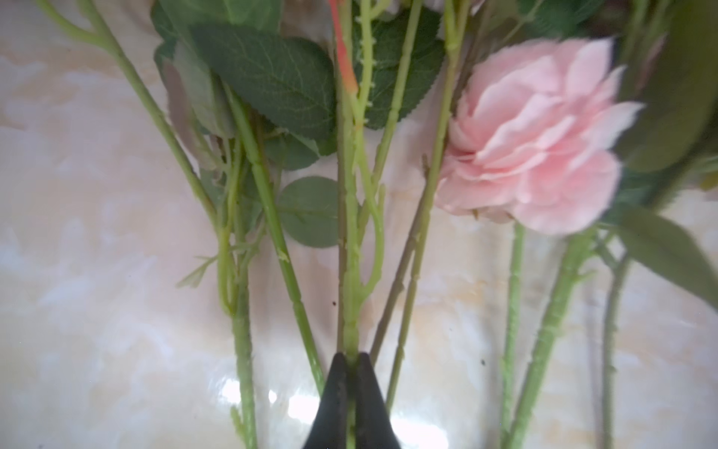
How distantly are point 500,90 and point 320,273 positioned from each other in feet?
0.32

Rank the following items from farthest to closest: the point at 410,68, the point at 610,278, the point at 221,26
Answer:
the point at 610,278 → the point at 410,68 → the point at 221,26

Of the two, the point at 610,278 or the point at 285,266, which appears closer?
the point at 285,266

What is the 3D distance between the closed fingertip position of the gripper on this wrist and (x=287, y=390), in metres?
0.04

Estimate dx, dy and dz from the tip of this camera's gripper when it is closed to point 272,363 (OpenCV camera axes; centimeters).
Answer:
(-3.6, 1.1, 2.5)

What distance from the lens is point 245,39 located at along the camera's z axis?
8.8cm

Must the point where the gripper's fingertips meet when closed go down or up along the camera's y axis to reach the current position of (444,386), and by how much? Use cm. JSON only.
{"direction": "down", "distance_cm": 2.5}

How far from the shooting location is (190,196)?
0.12 meters

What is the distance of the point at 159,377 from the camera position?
116 mm

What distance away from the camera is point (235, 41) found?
8.7 centimetres

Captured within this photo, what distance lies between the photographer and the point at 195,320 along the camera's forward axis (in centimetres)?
11.7

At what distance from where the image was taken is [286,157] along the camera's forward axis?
0.11 meters

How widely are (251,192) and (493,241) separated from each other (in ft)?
0.39

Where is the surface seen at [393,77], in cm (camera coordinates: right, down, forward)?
(1.8, -5.6, 10.3)

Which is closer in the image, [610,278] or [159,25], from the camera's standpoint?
[159,25]

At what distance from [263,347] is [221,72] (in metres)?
0.11

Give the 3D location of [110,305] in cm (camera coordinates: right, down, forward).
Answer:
(-10.8, 3.5, 11.4)

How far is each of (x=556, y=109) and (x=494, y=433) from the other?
0.465 feet

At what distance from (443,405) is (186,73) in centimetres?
17.6

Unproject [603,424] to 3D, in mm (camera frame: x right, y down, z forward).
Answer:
(133, 98, 132)

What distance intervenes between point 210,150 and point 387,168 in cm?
7.7

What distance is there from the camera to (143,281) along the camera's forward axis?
11.5 centimetres

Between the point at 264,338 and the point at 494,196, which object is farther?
the point at 264,338

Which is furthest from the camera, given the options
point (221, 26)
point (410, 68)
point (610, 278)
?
point (610, 278)

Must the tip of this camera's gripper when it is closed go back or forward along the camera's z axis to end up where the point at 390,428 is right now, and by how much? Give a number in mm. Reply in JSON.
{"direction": "back", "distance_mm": 33}

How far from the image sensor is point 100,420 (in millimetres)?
114

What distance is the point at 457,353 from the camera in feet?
0.41
